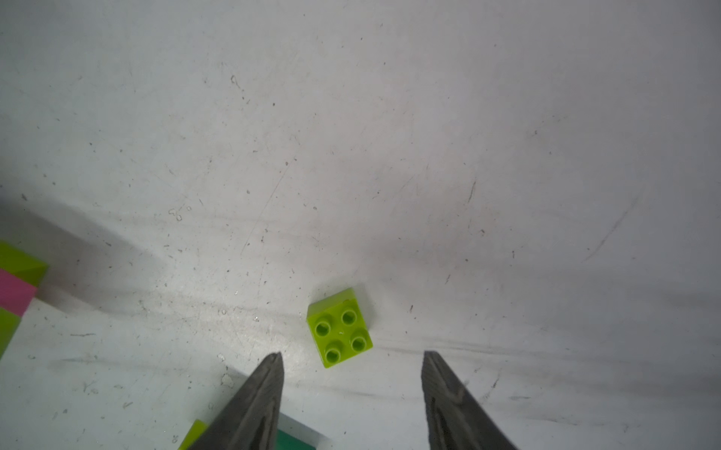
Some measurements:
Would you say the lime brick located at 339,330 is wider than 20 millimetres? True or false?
True
